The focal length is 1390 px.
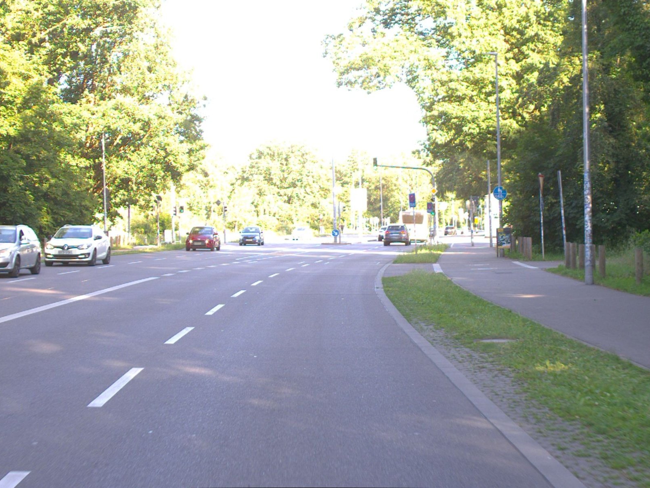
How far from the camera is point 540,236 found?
175 feet

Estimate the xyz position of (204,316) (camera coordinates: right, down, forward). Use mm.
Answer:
(-1965, 1173, 22786)

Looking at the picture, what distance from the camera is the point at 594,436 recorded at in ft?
32.8

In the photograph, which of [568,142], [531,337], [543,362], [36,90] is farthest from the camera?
[36,90]

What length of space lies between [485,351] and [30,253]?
24.7 m

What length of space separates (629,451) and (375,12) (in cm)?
6585

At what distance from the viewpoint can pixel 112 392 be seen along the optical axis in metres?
12.3

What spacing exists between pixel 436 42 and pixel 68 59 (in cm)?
2085

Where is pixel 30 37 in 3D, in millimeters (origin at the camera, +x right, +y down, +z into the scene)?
(-16699, -11637, 78709)

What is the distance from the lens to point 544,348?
1627 cm

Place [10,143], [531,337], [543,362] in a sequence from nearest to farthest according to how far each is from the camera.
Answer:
[543,362], [531,337], [10,143]

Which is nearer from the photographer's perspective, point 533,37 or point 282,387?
point 282,387

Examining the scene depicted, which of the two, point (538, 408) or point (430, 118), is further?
point (430, 118)

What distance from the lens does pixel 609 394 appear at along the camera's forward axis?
1198cm

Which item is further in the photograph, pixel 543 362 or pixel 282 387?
pixel 543 362

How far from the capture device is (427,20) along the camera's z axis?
252 ft

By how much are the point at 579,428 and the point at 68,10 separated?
69.9 m

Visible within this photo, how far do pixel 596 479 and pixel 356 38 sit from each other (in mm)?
65432

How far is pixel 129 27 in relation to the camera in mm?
76687

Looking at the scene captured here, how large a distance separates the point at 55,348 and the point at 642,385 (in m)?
7.20

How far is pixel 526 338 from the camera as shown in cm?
1796

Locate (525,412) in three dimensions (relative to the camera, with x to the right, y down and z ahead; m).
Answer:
(1.63, 1.36, 11.35)

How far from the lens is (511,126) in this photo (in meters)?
72.1
